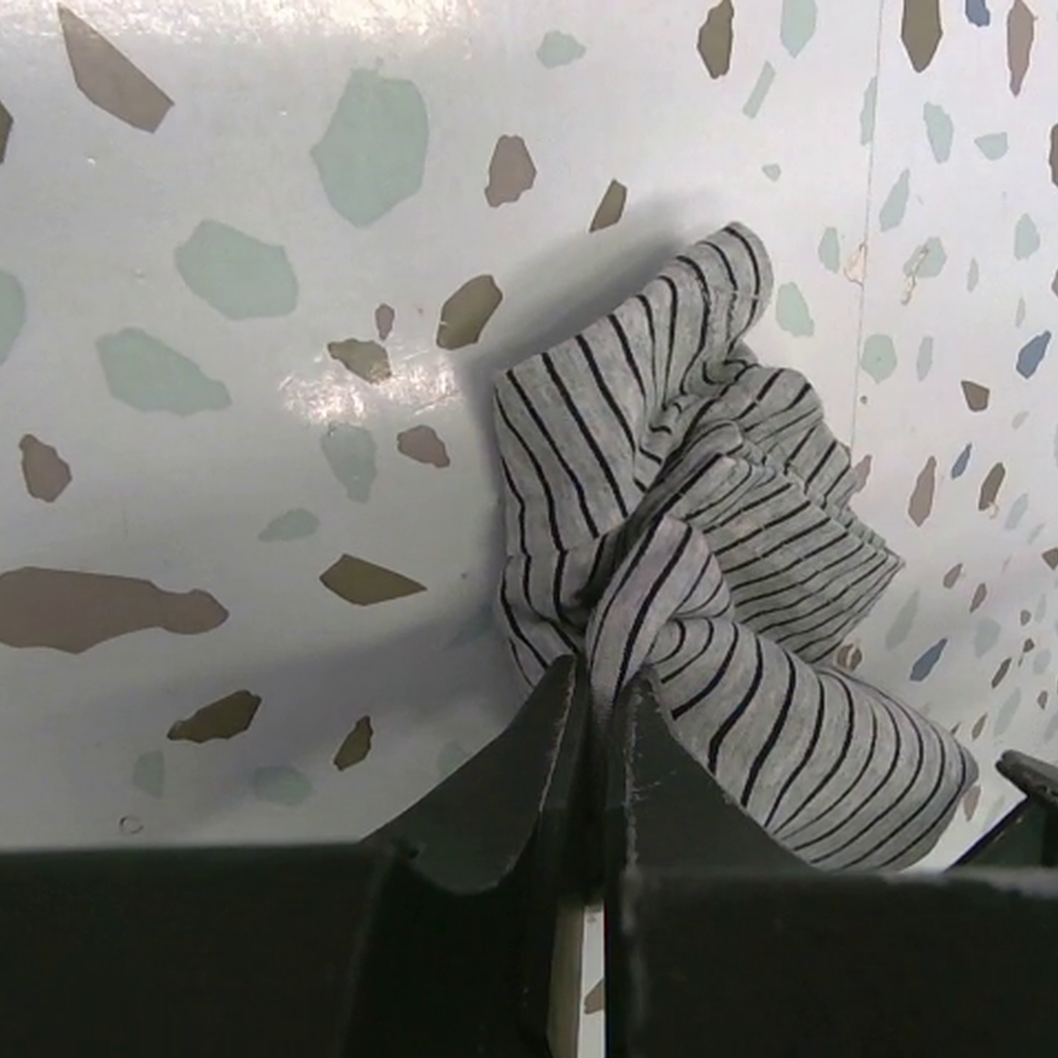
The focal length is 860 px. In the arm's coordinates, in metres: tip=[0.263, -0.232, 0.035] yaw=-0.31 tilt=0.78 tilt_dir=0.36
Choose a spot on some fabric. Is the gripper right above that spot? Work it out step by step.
Fabric: pixel (686, 538)
Spot straight below the gripper: (565, 648)
Gap right in the image ≈ 0.019 m
Gap up in the image ≈ 0.021 m
Image right, in the arm's axes = (cos(yaw), sin(yaw)) = (cos(-0.31), sin(-0.31)) = (0.952, -0.305)
Image up, in the arm's axes = (-sin(yaw), cos(yaw)) = (0.305, 0.952)
Move = gap right × image right + gap up × image up = 0.019 × (0.952, -0.305) + 0.021 × (0.305, 0.952) = (0.024, 0.014) m
New position = tip + move = (0.263, -0.232) + (0.024, 0.014) = (0.287, -0.218) m
Length of the move = √(0.024² + 0.014²) = 0.028 m
Lined up (within 0.02 m)? 0.028 ≥ 0.02, so no
